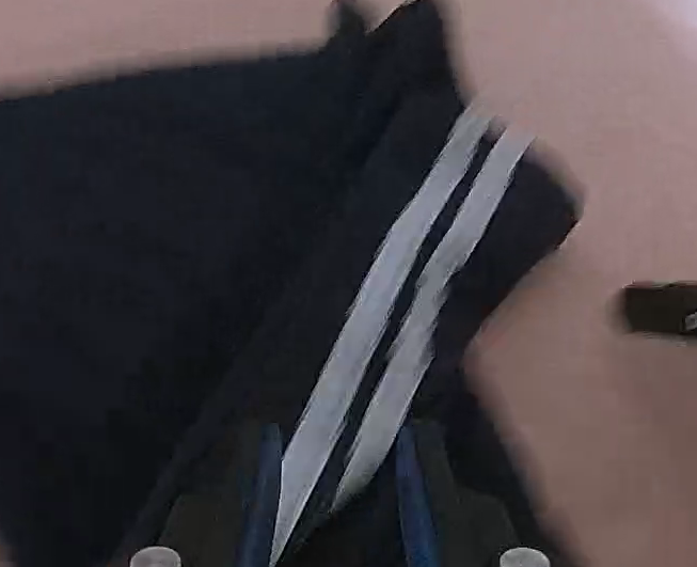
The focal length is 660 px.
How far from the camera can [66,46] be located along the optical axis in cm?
25.5

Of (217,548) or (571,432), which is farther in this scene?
(571,432)

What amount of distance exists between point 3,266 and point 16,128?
6.3 cm

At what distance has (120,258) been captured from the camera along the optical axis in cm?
20.7

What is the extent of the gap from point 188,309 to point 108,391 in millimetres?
37

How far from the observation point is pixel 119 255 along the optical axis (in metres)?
0.208

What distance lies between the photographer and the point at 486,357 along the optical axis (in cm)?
22.2

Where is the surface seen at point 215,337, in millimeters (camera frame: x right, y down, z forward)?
(-42, 17, 201)

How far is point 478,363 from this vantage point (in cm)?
21.9

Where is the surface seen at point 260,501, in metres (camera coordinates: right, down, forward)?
(-0.013, 0.032, 0.091)

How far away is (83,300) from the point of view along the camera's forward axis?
198 mm

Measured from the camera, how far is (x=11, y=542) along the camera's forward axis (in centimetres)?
15.6

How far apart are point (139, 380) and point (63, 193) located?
77 mm

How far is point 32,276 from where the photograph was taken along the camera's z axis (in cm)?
19.7

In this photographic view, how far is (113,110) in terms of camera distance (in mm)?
238

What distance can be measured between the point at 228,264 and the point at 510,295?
10.3 centimetres

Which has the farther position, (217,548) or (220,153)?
(220,153)

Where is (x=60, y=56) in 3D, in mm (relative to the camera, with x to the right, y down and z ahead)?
(-125, -98, 251)

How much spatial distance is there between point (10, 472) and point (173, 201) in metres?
0.108

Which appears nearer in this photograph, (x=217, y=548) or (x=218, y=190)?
(x=217, y=548)

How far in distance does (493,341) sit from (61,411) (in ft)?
0.476
